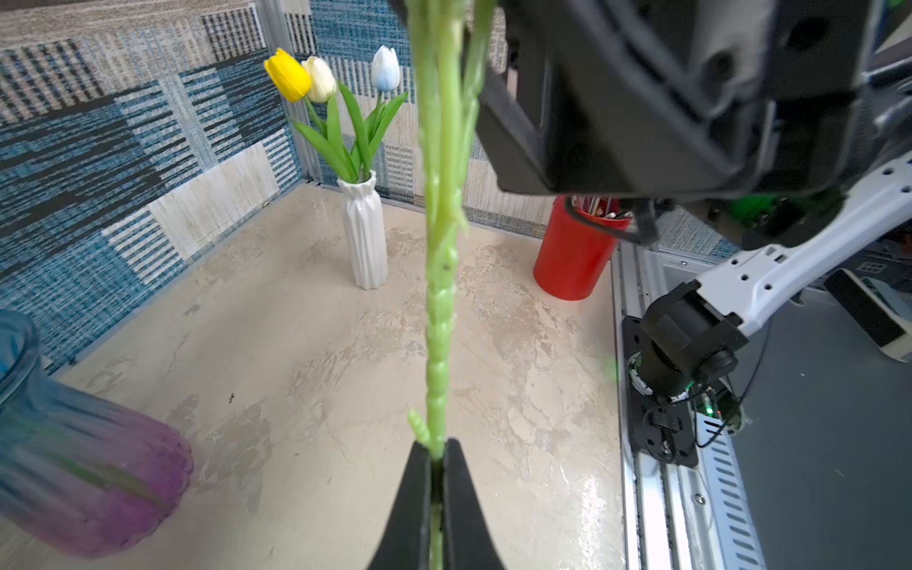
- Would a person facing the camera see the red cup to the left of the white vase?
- Yes
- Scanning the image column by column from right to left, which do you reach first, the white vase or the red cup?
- The red cup
